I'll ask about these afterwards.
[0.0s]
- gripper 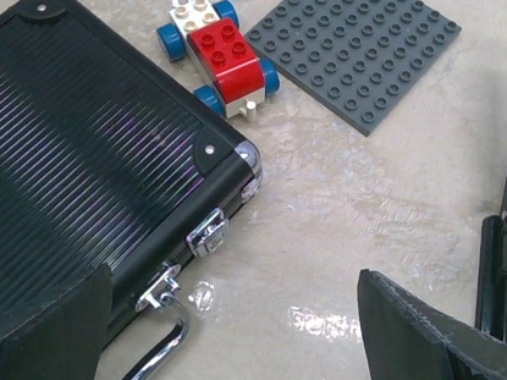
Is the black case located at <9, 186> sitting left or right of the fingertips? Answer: Left
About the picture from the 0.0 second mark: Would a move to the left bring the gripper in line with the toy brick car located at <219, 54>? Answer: Yes
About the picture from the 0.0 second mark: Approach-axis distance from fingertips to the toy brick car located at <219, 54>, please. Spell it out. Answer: Eight inches
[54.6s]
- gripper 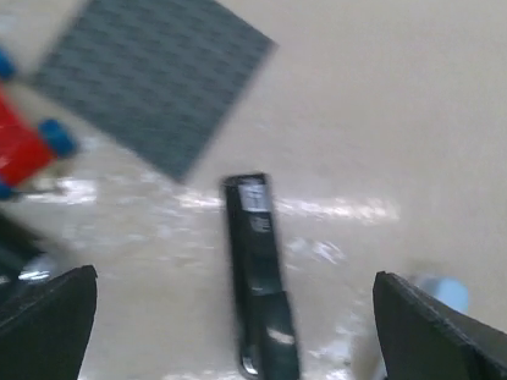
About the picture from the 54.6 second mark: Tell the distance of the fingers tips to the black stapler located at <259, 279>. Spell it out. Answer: Six inches
